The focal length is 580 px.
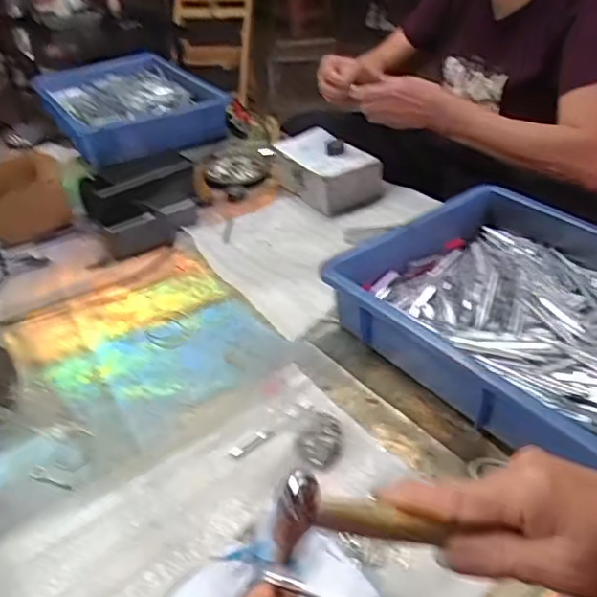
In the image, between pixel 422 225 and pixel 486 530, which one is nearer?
pixel 486 530

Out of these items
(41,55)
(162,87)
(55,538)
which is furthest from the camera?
(41,55)

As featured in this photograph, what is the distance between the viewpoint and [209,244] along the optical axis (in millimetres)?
762

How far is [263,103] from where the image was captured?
262.5 centimetres

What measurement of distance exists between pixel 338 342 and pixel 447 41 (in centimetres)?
60.0

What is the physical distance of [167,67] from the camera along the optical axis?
118.1 centimetres

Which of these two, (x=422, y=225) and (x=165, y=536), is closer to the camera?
(x=165, y=536)

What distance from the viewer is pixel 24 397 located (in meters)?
0.549

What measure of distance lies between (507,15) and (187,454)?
76.3 centimetres

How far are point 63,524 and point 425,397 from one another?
328 millimetres

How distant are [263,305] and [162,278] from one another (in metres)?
0.145

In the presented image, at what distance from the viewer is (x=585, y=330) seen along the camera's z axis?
54.8 centimetres

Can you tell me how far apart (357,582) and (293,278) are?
39.1 centimetres

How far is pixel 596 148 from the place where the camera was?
76.6 centimetres

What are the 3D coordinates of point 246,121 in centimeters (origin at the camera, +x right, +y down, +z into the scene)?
(-10.0, -34.0, 110.9)

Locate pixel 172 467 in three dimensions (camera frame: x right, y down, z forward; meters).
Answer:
(-0.107, 0.144, 0.494)

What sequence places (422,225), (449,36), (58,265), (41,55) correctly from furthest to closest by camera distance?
(41,55) → (449,36) → (58,265) → (422,225)

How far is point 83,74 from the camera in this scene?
1269mm

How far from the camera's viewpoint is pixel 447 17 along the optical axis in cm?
91.5

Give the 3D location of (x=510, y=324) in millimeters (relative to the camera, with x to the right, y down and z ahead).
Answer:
(211, 26, 577)

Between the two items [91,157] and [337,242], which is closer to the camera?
[337,242]

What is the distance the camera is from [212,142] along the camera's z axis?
3.473 ft

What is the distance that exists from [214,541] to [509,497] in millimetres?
252
